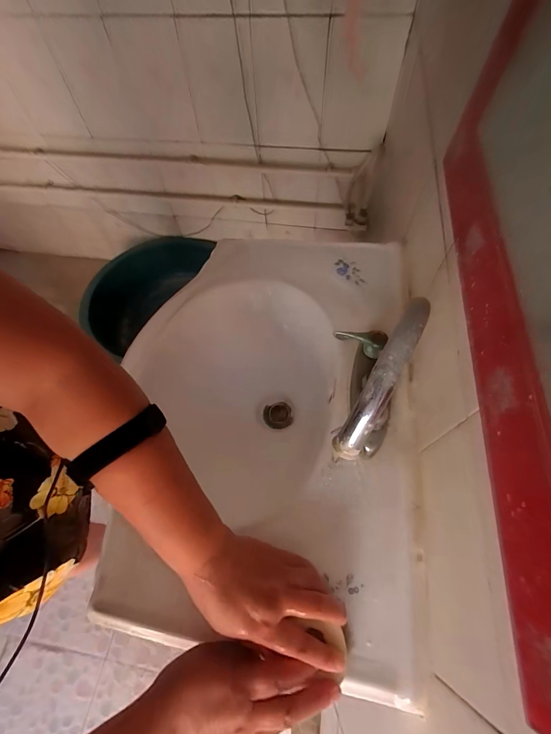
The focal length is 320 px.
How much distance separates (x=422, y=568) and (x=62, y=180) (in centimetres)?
165.0

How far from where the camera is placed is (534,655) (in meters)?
0.156

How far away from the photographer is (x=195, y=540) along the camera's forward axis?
28.9 cm

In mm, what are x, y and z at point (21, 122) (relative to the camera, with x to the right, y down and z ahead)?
(-876, -846, 1116)

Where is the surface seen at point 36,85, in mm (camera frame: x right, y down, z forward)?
(-771, -909, 1043)

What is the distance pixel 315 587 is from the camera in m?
0.297

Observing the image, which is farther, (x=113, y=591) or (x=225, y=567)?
(x=113, y=591)

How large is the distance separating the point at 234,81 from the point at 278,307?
111.3 centimetres

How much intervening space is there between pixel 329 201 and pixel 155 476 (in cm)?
118.0

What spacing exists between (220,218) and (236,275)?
3.135ft

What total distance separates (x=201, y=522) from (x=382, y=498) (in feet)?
0.666

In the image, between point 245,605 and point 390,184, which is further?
point 390,184

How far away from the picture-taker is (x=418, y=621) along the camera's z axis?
11.97 inches

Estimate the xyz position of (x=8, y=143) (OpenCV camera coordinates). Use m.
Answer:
(-0.953, -0.799, 1.155)

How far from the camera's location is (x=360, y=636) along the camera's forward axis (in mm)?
311

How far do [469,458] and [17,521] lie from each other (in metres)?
0.658

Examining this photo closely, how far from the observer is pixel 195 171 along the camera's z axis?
45.42 inches

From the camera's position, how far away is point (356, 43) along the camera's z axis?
0.828 m

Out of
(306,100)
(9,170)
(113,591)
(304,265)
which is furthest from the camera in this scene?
(9,170)

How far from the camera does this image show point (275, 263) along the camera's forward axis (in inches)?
22.49

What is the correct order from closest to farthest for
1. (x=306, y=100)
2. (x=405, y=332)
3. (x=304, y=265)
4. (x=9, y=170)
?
(x=405, y=332)
(x=304, y=265)
(x=306, y=100)
(x=9, y=170)

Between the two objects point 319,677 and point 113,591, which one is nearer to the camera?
point 319,677

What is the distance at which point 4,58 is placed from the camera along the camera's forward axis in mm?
970
